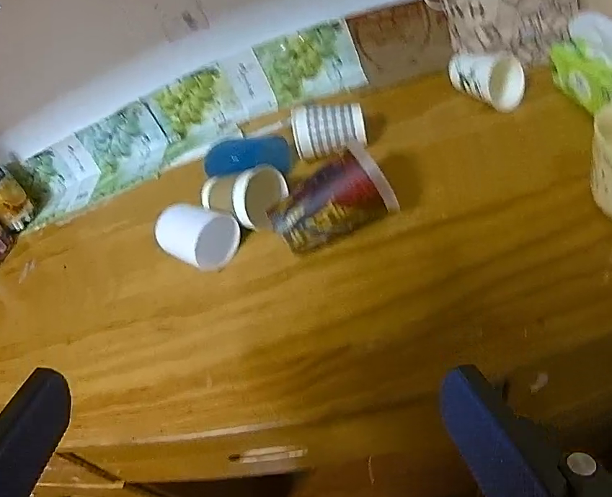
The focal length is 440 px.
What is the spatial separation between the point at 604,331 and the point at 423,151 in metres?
0.296

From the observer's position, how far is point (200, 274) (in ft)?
1.589

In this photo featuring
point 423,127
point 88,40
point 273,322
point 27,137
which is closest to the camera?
point 273,322

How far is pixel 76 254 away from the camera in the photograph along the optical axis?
24.00 inches

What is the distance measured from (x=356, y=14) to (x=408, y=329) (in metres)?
0.500

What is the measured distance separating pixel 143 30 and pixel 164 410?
0.557 meters

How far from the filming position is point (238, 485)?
82.2 centimetres

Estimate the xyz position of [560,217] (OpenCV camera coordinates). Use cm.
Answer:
(24.4, -2.8, 37.5)

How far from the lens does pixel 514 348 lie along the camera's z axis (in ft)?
1.025

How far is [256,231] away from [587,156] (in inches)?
15.25

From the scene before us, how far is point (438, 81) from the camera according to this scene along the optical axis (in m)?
0.598

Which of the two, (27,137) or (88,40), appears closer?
(88,40)

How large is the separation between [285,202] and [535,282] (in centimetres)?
24.1

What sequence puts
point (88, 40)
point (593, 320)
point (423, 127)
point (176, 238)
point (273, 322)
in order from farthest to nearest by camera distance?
point (88, 40) → point (423, 127) → point (176, 238) → point (273, 322) → point (593, 320)

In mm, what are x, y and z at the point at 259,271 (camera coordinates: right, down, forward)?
(-47, 24, 459)

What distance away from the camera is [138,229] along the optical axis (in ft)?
1.947

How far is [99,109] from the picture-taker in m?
0.688

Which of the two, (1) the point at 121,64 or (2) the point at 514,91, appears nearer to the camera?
(2) the point at 514,91

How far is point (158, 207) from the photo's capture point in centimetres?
61.2

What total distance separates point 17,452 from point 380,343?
31.2cm

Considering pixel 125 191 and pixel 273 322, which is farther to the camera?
pixel 125 191

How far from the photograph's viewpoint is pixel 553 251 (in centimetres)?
35.5

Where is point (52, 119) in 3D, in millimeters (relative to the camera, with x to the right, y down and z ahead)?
(-454, -236, 687)
